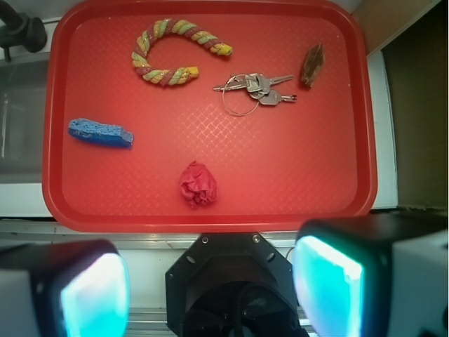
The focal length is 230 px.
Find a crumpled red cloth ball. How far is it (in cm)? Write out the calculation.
Position in the image: (198, 184)
Opposite edges: (185, 168), (209, 203)
Size in pixels = √((209 − 185)² + (203 − 168)²) = 42 px
Actual size ≈ 4.5 cm
Depth = focal length × actual size / size in pixels = 230 × 4.5 / 42 = 24.6 cm
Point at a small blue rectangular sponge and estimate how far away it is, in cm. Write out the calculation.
Position in the image: (100, 133)
Opposite edges: (68, 126), (132, 140)
Size in pixels = √((132 − 68)² + (140 − 126)²) = 66 px
Actual size ≈ 7.4 cm
Depth = focal length × actual size / size in pixels = 230 × 7.4 / 66 = 25.8 cm
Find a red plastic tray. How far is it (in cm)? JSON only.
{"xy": [211, 223], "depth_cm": 26.9}
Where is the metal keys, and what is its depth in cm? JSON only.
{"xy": [256, 87], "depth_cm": 28.4}
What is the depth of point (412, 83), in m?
0.259
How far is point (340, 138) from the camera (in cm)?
28.9
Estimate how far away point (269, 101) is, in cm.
28.6
